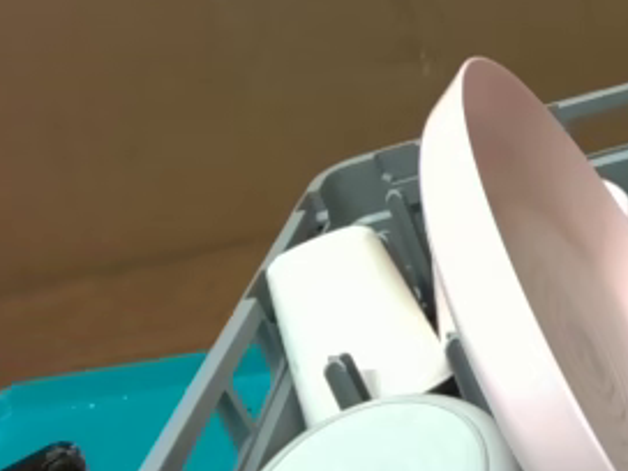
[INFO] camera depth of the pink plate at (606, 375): 24.5 centimeters.
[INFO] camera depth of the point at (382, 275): 35.7 centimeters.
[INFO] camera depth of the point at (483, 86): 22.4 centimeters.
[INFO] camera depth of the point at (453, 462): 22.2 centimeters.
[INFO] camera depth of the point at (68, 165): 77.6 centimeters.
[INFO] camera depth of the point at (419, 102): 62.1 centimeters.
